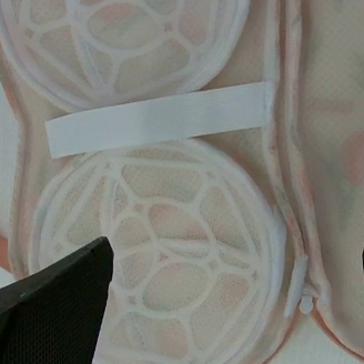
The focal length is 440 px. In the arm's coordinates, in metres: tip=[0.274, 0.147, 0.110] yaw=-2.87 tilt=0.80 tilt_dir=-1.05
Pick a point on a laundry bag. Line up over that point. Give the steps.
Laundry bag: pixel (165, 285)
Spot straight below the gripper: (276, 210)
Gap right in the image ≈ -0.072 m
Gap up in the image ≈ -0.051 m
Image right, in the arm's axes = (cos(yaw), sin(yaw)) = (cos(-2.87), sin(-2.87)) = (-0.963, -0.268)
Image up, in the arm's axes = (-sin(yaw), cos(yaw)) = (0.268, -0.963)
Move = gap right × image right + gap up × image up = -0.072 × (-0.963, -0.268) + (-0.051) × (0.268, -0.963) = (0.056, 0.068) m
New position = tip + move = (0.274, 0.147) + (0.056, 0.068) = (0.330, 0.215) m
Length of the move = √(0.056² + 0.068²) = 0.088 m
Lined up already (within 0.02 m)? 0.088 ≥ 0.02, so no
